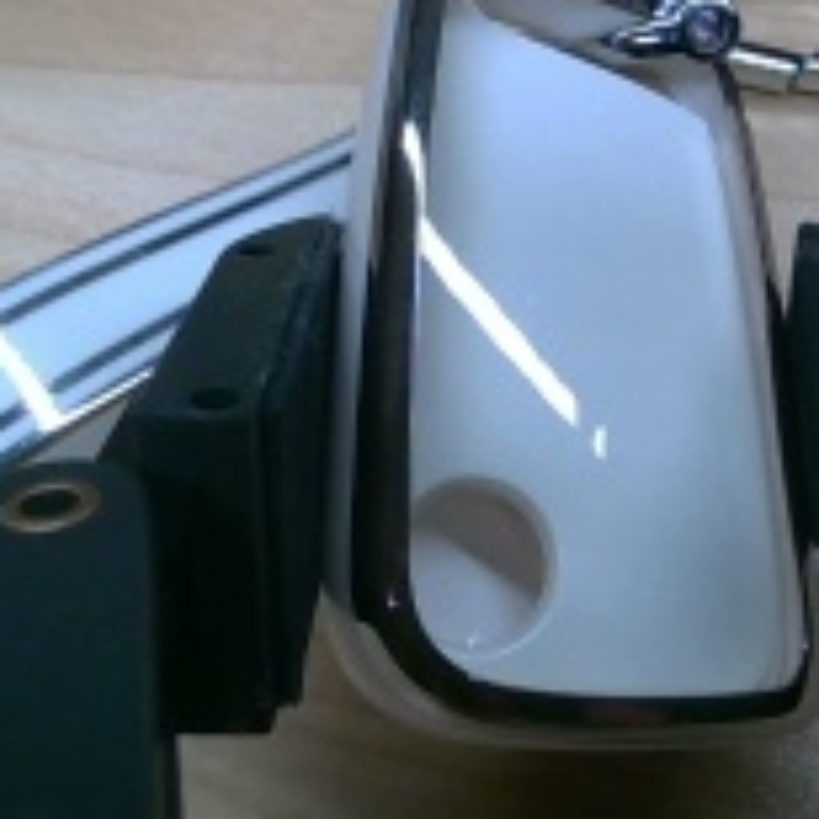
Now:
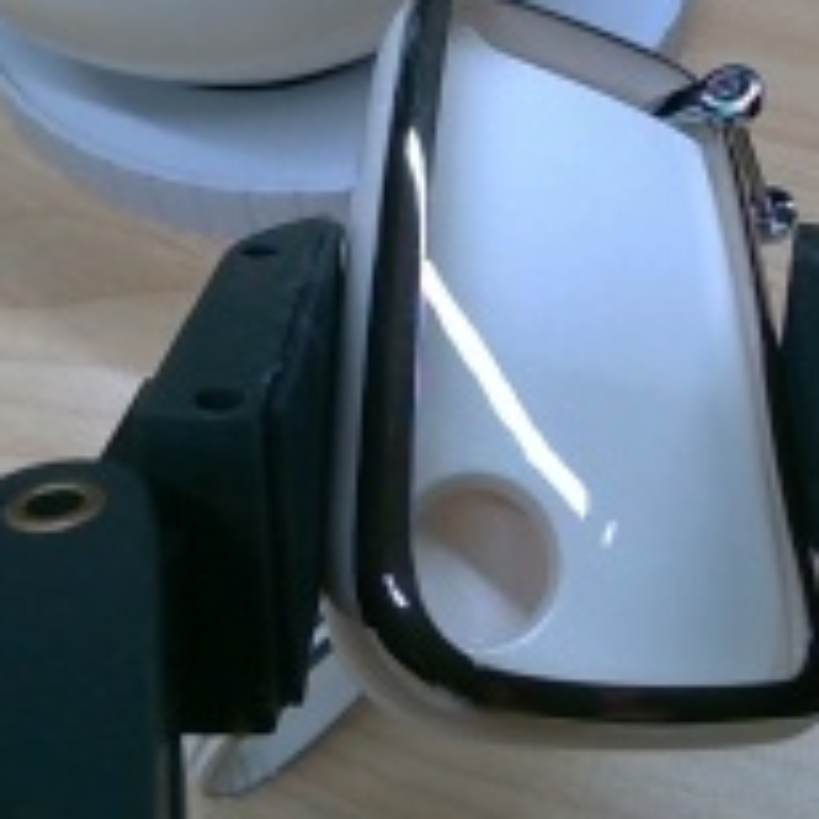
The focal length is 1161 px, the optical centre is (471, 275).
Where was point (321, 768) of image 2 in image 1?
hidden
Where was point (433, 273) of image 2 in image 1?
moved
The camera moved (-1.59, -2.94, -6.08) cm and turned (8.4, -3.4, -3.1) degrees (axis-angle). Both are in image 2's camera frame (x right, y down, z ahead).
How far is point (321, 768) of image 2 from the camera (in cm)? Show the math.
Match in image 1: hidden, so can't triangulate
Estimated depth: about 17.3 cm
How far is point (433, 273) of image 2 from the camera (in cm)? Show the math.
Match in image 1: it moved, so can't triangulate
Estimated depth: about 10.3 cm
